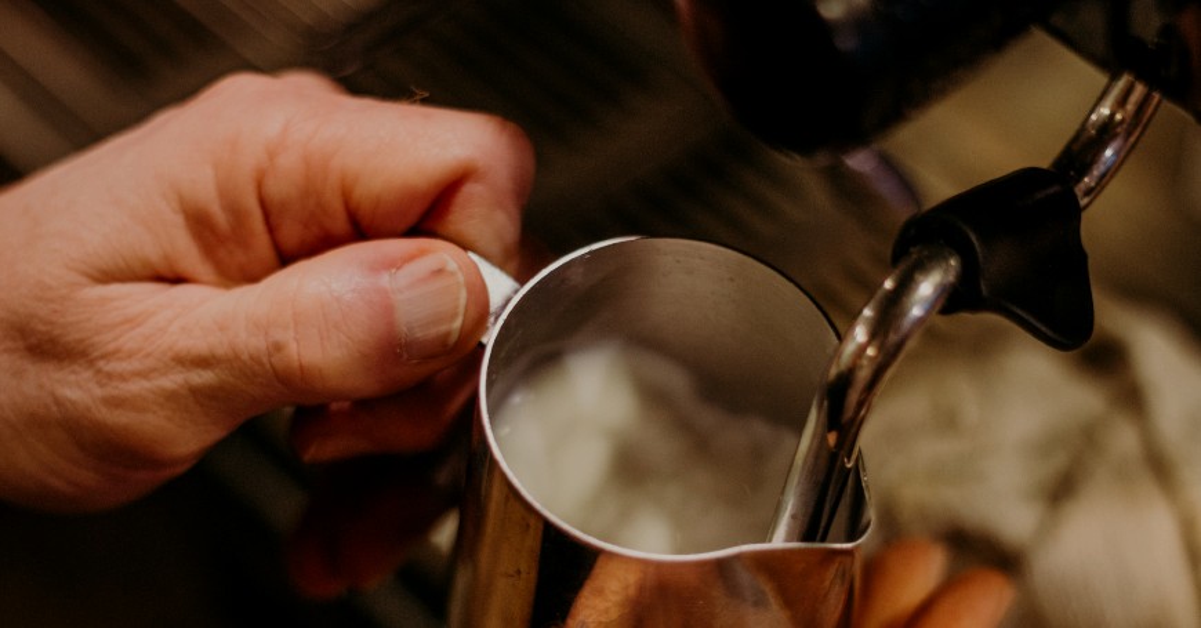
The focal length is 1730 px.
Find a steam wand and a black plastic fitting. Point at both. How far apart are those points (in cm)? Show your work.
Steam wand: pixel (972, 276), depth ≈ 36.0 cm
Black plastic fitting: pixel (1015, 254), depth ≈ 35.9 cm
Difference across the image ≈ 1.0 cm
Depth difference = 36.0 - 35.9 = 0.1 cm
Total distance = sqrt(difference across the image^2 + depth difference^2) = sqrt(1.0^2 + 0.1^2) = 1.0 cm
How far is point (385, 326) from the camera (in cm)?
44.2
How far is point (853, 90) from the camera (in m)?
0.33
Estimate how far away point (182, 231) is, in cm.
48.9
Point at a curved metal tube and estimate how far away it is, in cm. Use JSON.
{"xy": [914, 314], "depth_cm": 36.0}
